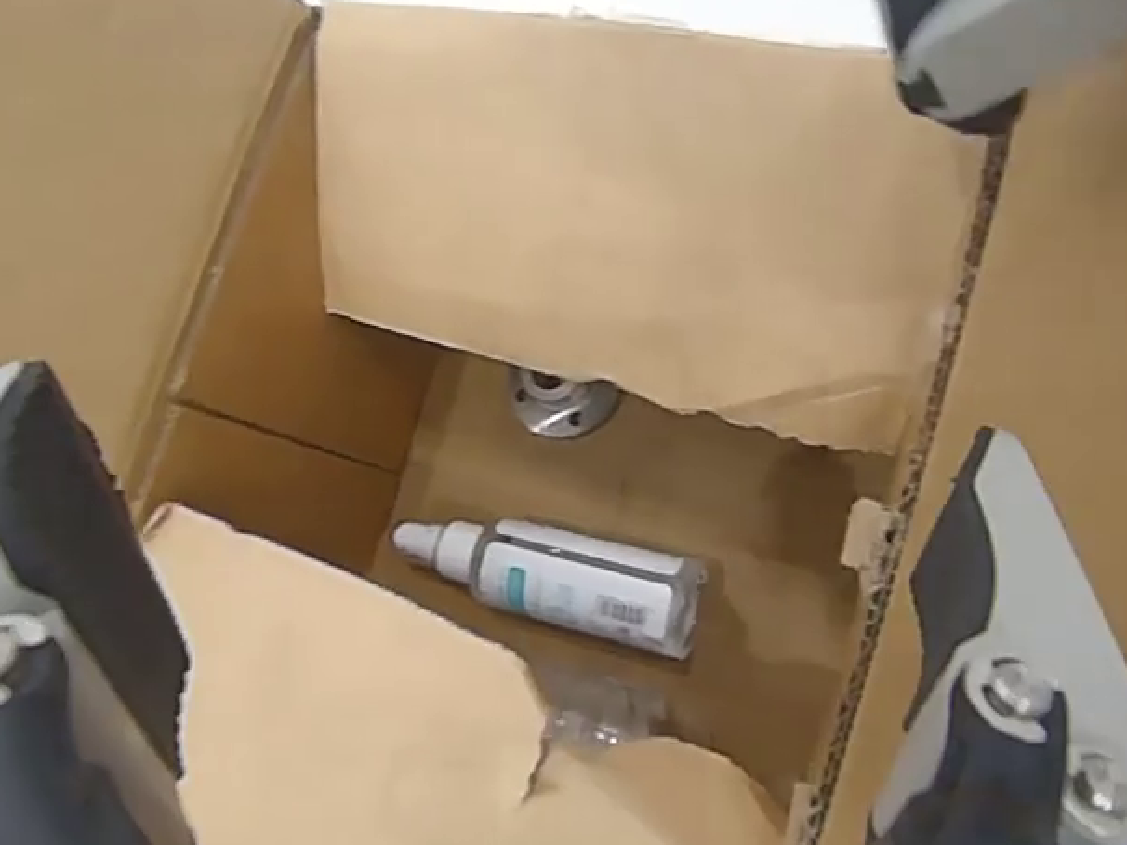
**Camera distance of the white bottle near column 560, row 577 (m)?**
0.369

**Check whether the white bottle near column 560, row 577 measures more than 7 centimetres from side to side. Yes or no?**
no

